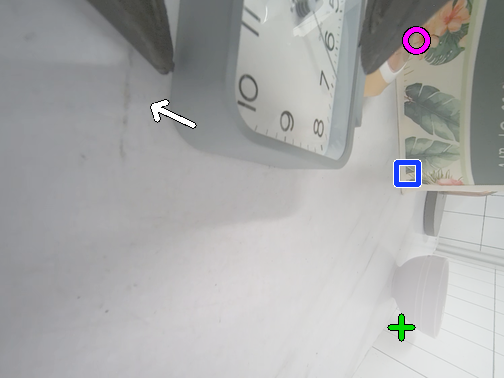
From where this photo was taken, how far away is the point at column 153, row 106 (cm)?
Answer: 10.1 cm.
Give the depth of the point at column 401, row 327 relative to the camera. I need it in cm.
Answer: 38.9 cm.
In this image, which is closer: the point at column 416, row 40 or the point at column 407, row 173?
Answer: The point at column 416, row 40.
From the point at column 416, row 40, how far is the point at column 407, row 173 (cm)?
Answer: 16.5 cm.
